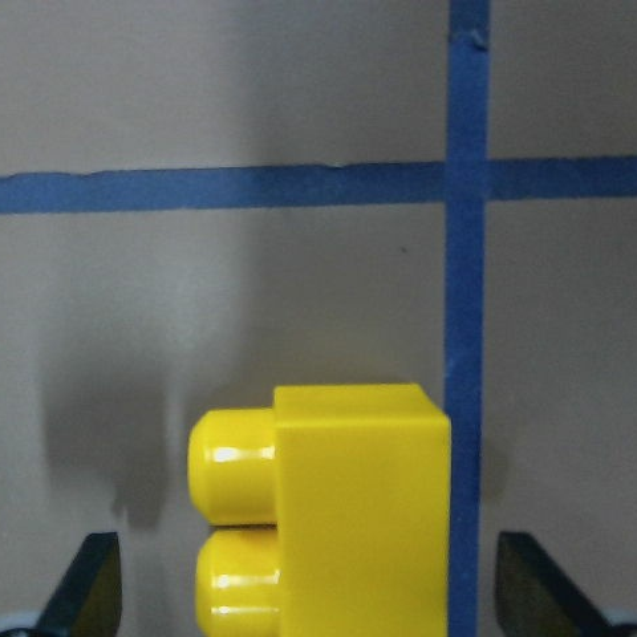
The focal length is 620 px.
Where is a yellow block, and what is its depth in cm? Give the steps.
Location: (343, 465)
Edge pixels: (201, 510), (447, 510)
Apparent span = 447 - 201 = 246 px
Real span ≈ 5.7 cm
Distance from the camera = focal length * real span / apparent span = 620 * 5.7 / 246 = 14.4 cm
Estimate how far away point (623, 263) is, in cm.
15.9
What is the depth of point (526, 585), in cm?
12.9
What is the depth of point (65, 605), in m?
0.114
